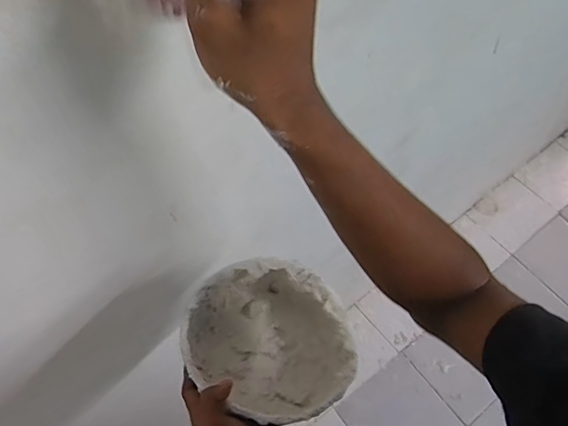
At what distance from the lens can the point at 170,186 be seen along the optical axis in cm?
48.5

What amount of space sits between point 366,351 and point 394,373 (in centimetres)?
9.9

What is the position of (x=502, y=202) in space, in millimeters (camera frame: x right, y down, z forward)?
(809, -38, 1647)

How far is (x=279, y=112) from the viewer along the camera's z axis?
0.847ft

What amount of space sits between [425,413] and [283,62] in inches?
50.13

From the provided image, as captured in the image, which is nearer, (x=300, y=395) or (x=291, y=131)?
(x=291, y=131)

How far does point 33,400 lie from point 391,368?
2.985 feet

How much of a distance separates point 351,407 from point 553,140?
1237 mm

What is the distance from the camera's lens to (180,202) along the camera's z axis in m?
0.516

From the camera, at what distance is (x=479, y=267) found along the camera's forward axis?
36.5cm

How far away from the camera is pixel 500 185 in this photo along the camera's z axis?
1.650 m

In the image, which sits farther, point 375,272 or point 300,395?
point 300,395

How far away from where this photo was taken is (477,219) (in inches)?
63.46

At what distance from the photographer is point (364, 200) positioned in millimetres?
315

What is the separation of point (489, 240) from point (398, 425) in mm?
728

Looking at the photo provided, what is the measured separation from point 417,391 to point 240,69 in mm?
1250

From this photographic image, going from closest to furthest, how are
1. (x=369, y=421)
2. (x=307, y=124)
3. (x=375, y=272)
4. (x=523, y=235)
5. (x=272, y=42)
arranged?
(x=272, y=42) → (x=307, y=124) → (x=375, y=272) → (x=369, y=421) → (x=523, y=235)

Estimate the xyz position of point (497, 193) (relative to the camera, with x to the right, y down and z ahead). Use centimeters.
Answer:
(79.1, -7.3, 165.0)

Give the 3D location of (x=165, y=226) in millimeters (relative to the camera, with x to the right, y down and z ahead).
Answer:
(-138, 16, 534)

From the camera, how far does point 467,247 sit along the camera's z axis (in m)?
0.366

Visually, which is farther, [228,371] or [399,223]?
[228,371]

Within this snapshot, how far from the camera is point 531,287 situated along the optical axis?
151.6cm

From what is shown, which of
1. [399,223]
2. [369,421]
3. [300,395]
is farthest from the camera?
[369,421]
